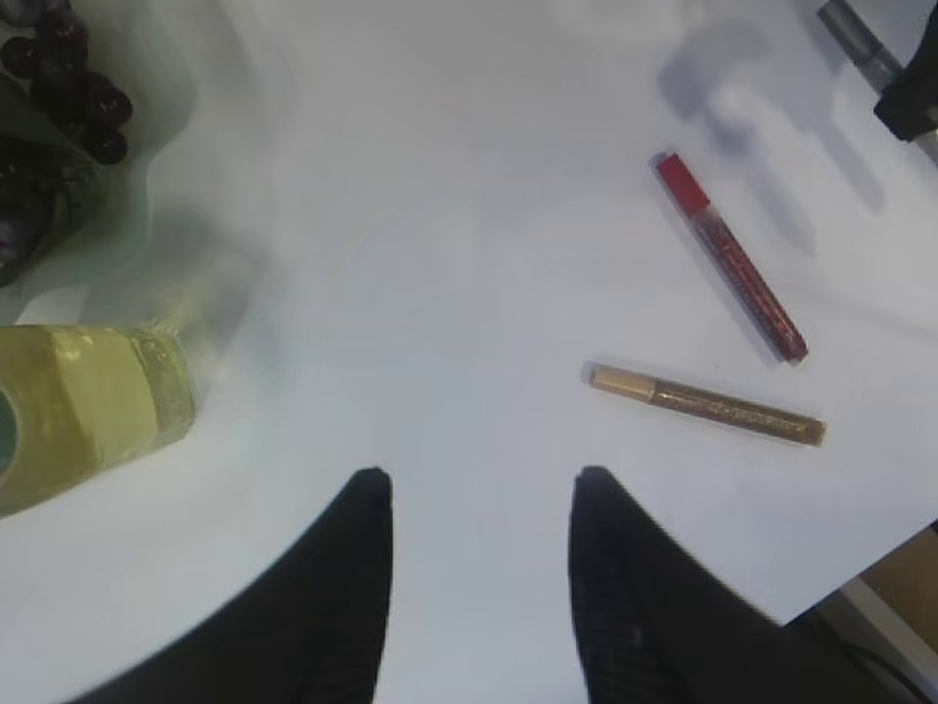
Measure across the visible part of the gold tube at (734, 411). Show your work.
Physical size ≈ 12.7 cm
Edge pixels: (591, 374), (824, 435)
Apparent size = √((824 − 591)² + (435 − 374)²) = 241 px
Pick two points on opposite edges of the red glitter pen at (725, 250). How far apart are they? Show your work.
Physical size ≈ 12.9 cm
Edge pixels: (663, 158), (799, 360)
Apparent size = √((799 − 663)² + (360 − 158)²) = 244 px
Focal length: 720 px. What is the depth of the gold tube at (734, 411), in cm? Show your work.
Depth = focal length × physical size / apparent size = 720 × 12.7 / 241 = 37.9 cm
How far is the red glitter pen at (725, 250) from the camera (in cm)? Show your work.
Depth = focal length × physical size / apparent size = 720 × 12.9 / 244 = 38.1 cm
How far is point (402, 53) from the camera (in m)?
0.381
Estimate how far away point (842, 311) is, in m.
0.397
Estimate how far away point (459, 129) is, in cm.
38.2
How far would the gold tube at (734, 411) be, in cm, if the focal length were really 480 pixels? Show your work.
Depth = focal length × physical size / apparent size = 480 × 12.7 / 241 = 25.3 cm
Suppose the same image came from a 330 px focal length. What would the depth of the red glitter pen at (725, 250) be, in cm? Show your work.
Depth = focal length × physical size / apparent size = 330 × 12.9 / 244 = 17.4 cm
